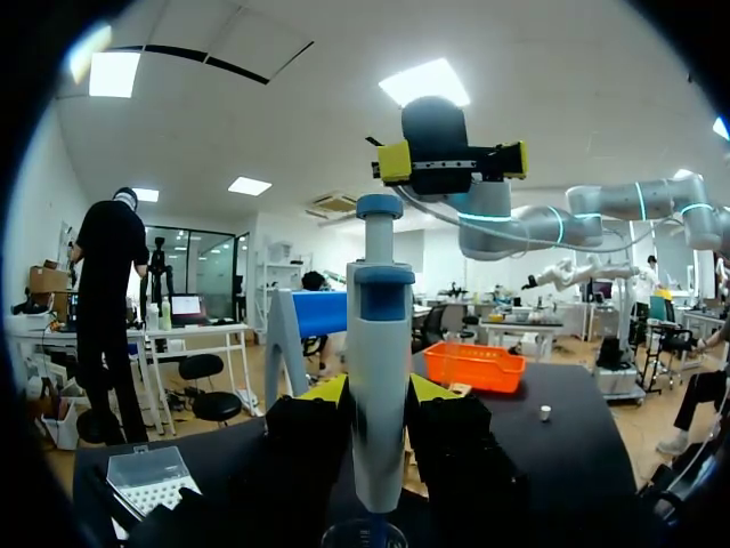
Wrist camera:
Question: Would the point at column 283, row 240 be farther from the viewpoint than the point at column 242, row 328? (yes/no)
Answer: Yes

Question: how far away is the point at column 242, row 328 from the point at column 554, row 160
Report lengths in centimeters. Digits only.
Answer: 380

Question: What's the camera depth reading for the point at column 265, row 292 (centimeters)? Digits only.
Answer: 427

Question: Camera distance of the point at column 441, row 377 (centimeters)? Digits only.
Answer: 62

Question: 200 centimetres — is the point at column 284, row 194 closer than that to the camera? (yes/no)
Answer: No

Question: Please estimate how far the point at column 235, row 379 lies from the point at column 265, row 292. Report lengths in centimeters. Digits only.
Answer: 233

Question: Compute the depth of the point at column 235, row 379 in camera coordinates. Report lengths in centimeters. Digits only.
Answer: 220

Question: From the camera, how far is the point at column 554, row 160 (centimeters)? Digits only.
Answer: 214

